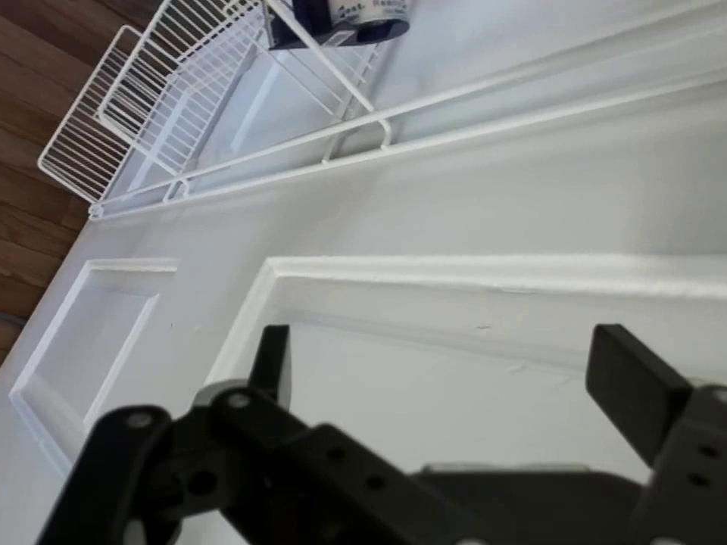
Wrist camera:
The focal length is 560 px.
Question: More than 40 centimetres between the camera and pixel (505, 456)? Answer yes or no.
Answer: No

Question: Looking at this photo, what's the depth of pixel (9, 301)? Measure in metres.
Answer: About 0.915 metres

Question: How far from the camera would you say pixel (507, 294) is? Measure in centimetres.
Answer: About 25.2 centimetres

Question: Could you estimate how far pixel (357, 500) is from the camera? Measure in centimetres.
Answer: About 8.0 centimetres

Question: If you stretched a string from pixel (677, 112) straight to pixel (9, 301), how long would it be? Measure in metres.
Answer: About 1.003 metres

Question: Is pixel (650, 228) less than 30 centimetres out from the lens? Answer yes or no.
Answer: Yes

